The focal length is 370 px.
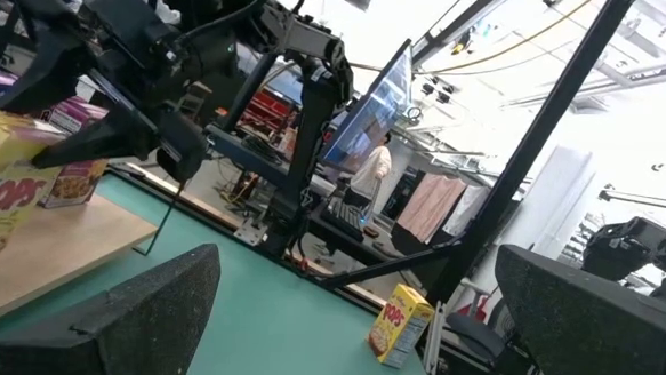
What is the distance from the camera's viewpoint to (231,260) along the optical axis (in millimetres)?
662

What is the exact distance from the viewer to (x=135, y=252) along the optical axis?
0.515 m

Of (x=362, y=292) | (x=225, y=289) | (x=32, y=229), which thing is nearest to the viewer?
(x=32, y=229)

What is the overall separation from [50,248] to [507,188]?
2.395 feet

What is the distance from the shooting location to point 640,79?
3224 mm

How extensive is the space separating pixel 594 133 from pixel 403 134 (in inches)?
79.80

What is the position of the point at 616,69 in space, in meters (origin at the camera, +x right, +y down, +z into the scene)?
(2.530, -1.055, 3.338)

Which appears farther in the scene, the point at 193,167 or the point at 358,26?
the point at 358,26

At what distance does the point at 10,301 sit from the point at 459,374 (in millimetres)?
723

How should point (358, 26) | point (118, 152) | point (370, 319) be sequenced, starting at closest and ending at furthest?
point (118, 152) → point (370, 319) → point (358, 26)

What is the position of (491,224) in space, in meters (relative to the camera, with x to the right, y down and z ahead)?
(0.315, 0.074, 0.737)

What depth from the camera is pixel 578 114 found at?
12.793 ft

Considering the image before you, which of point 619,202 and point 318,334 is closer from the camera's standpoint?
point 318,334

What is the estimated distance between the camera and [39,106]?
29.0cm

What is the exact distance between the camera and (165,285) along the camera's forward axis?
0.076 meters

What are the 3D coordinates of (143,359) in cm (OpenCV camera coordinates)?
(-3.6, 3.3, 6.9)

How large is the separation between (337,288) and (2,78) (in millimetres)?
641

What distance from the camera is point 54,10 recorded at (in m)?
0.286

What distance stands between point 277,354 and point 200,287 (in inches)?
16.57

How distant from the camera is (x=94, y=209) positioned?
47.6 cm

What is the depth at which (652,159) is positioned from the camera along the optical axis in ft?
11.733

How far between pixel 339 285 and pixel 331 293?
1.29 inches

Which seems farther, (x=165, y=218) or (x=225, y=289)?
(x=165, y=218)
